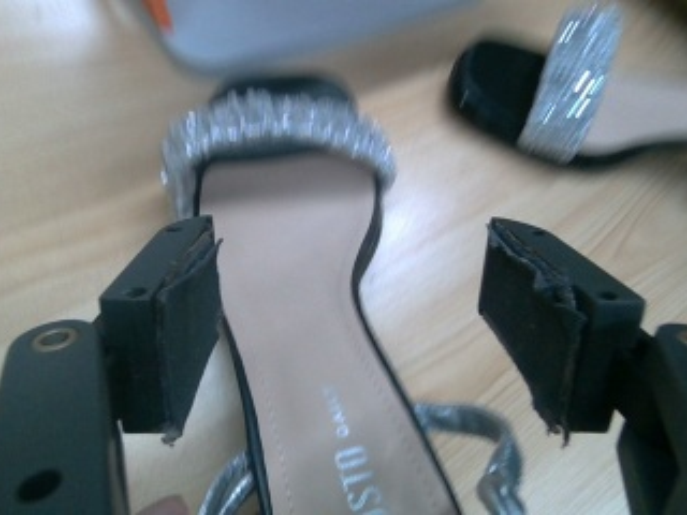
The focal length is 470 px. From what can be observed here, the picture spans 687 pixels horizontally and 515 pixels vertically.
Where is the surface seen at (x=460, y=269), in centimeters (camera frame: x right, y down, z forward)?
(5.5, 0.6, 22.2)

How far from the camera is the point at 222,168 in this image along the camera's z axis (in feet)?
0.62

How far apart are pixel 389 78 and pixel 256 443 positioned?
8.58 inches

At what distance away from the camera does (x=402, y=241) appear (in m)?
0.22

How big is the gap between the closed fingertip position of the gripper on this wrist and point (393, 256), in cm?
10.6

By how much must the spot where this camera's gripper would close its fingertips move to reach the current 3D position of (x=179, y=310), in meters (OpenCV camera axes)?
(-0.033, 0.007, -0.033)

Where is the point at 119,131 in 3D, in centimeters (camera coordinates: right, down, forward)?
(-10.4, -5.8, 21.1)

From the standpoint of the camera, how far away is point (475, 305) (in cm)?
21.5

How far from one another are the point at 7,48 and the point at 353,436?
0.24m

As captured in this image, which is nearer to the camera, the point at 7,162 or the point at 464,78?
the point at 7,162

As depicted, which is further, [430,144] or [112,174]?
[430,144]

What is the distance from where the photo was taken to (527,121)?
0.26 metres

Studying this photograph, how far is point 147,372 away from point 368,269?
0.470ft

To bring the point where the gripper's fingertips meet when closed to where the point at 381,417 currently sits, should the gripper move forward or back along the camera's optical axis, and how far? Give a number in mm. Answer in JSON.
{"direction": "forward", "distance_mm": 26}

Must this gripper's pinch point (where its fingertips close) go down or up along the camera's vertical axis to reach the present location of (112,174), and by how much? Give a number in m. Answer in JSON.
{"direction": "up", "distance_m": 0.038}

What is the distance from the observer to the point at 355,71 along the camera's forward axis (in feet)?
0.88

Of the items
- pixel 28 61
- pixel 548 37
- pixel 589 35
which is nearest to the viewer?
pixel 28 61

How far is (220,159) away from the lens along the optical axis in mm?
178

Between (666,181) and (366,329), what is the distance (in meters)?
0.24

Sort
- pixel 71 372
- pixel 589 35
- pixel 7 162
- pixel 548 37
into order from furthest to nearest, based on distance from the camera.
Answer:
1. pixel 548 37
2. pixel 589 35
3. pixel 7 162
4. pixel 71 372

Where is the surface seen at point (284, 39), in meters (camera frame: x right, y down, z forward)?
(-0.032, -0.118, 0.249)

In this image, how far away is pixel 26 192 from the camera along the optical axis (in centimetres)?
18.7

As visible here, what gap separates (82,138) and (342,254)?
0.426ft

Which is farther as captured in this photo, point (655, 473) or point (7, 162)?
point (7, 162)

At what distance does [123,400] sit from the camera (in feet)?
0.25

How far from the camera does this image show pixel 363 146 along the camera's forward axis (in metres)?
0.19

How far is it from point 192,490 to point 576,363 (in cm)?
13.3
